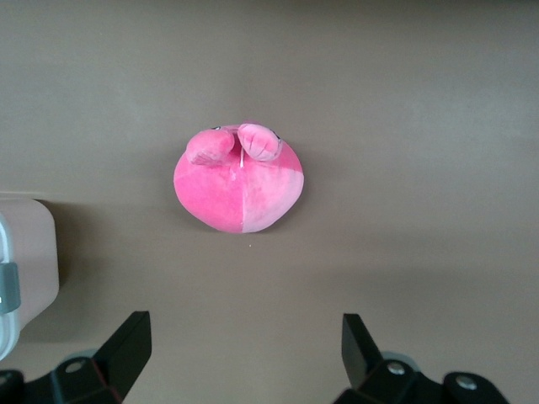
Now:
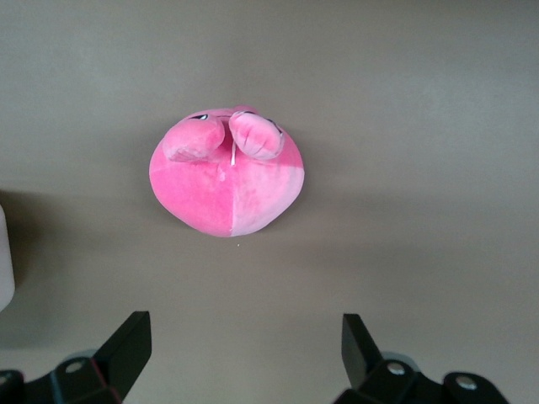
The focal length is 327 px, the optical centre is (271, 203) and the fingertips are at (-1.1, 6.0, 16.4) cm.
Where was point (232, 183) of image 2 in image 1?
[242, 182]
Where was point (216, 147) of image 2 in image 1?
[227, 152]
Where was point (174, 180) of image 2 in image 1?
[195, 183]
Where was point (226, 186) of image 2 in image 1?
[236, 184]
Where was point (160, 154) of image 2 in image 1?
[183, 161]
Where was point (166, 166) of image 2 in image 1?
[188, 172]
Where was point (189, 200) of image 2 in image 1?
[207, 198]
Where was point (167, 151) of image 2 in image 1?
[189, 155]
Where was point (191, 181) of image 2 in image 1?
[208, 182]
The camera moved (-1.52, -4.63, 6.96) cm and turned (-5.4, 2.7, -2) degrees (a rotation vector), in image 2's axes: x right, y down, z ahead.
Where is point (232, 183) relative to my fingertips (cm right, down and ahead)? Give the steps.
Same point in image 1: (242, 182)
Lens distortion: small
Without the rotation = (242, 182) rotated by (5.4, -2.7, 2) degrees = (227, 149)
Disparity in y = 149 − 183 = -34 px
Pixels from centre = 149 − 203 = -54 px
Depth = (focal length × move down − pixels from centre × move ahead) / disparity = (327 × (-4.63) − (-54) × 6.96) / (-34) = (-1514.01 − (-375.84)) / (-34) = -1138.17 / (-34) = 33.5 cm
Right of the camera = (x − centre x) × depth / focal length = (232 − 271) × 33.5 / 327 = -4.0 cm
Down from the camera = (y − centre y) × depth / focal length = (183 − 203) × 33.5 / 327 = -2.0 cm
Offset = (right, down, depth) − fingertips = (-4.0, -2.0, 33.5) − (-1.1, 6.0, 16.4) = (-2.9, -8.0, 17.1) cm
If I closed now, would that point be between the fingertips? no
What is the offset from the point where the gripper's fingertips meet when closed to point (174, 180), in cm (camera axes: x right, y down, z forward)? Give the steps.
Same point in image 1: (195, 183)
Lens distortion: small
Without the rotation = (195, 183) rotated by (5.4, -2.7, 2) degrees = (179, 148)
Disparity in y = 148 − 180 = -32 px
Pixels from centre = 148 − 203 = -55 px
Depth = (focal length × move down − pixels from centre × move ahead) / disparity = (327 × (-4.63) − (-55) × 6.96) / (-32) = (-1514.01 − (-382.8)) / (-32) = -1131.21 / (-32) = 35.4 cm
Right of the camera = (x − centre x) × depth / focal length = (174 − 271) × 35.4 / 327 = -10.5 cm
Down from the camera = (y − centre y) × depth / focal length = (180 − 203) × 35.4 / 327 = -2.5 cm
Offset = (right, down, depth) − fingertips = (-10.5, -2.5, 35.4) − (-1.1, 6.0, 16.4) = (-9.4, -8.5, 19.0) cm
If I closed now, would that point be between the fingertips? no
